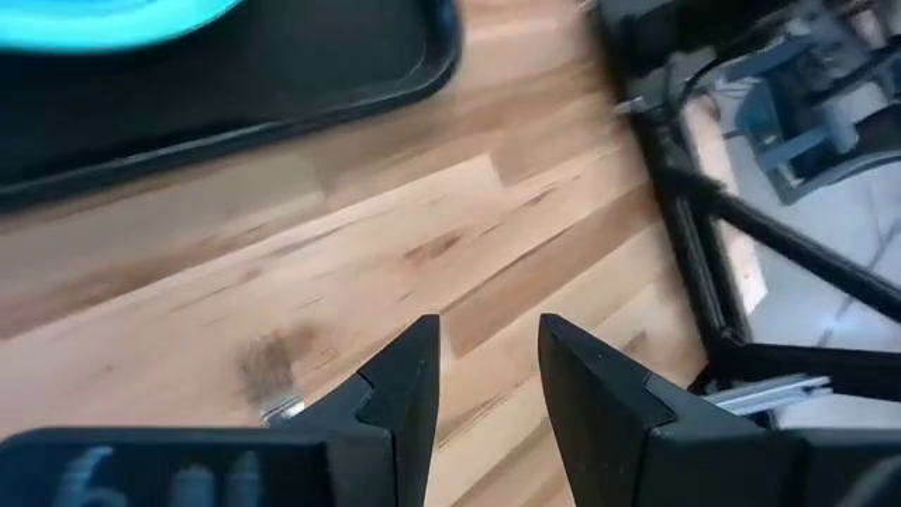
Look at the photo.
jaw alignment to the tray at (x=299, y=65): Left: 11 centimetres; up: 7 centimetres
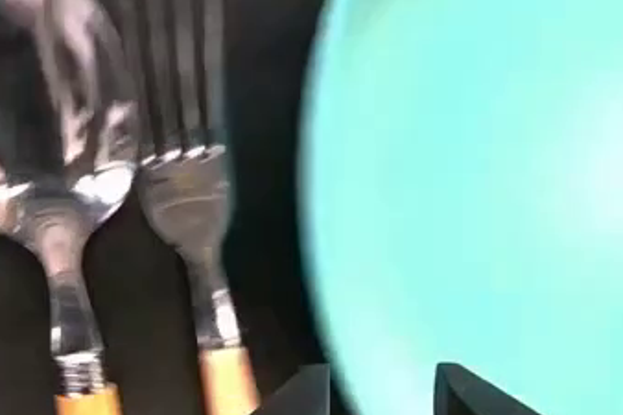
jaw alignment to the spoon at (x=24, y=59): Left: 8 centimetres; up: 6 centimetres
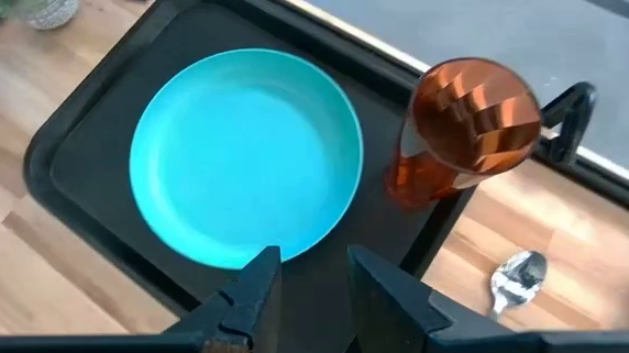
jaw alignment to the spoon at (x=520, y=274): Right: 23 centimetres; down: 14 centimetres
